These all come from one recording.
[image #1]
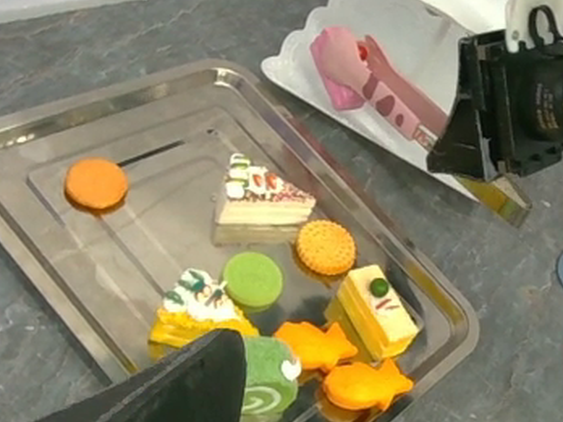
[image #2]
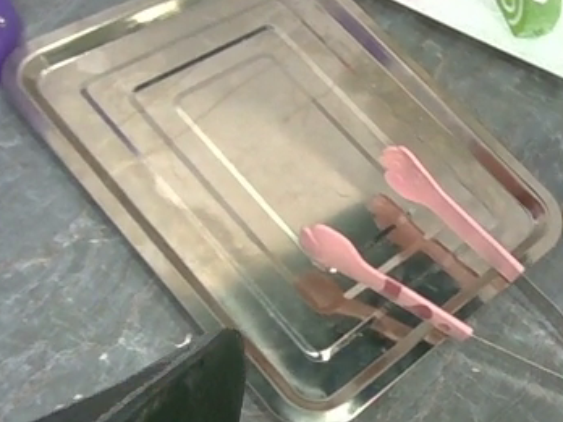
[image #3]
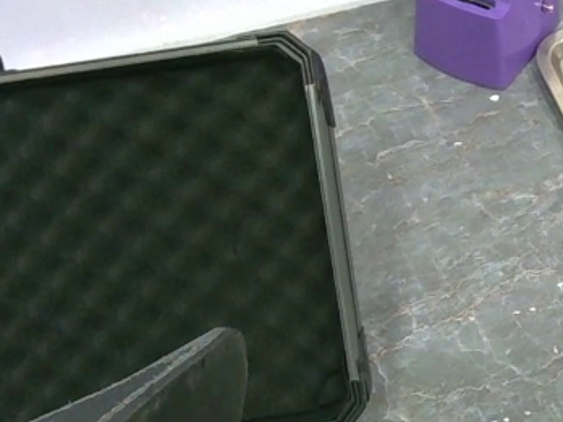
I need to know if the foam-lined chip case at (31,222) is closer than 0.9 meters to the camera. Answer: Yes.
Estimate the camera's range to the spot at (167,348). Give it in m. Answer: 0.408 meters.
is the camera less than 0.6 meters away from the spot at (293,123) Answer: Yes.
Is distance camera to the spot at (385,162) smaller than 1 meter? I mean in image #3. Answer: Yes.
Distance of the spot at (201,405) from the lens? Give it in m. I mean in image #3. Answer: 0.127 meters.
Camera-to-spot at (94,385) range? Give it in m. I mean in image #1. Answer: 0.468 meters.
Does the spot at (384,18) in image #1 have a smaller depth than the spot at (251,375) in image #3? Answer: No.
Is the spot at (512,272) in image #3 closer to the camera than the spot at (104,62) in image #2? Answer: Yes.
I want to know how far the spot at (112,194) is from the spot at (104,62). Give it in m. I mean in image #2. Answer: 0.118 meters.
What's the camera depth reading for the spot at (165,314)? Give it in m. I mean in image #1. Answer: 0.473 meters.
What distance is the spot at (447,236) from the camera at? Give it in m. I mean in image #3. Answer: 0.485 meters.
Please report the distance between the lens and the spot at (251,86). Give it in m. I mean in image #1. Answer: 0.661 meters.
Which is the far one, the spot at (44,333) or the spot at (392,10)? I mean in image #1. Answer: The spot at (392,10).
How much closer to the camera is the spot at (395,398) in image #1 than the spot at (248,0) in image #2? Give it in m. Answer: 0.102 meters.
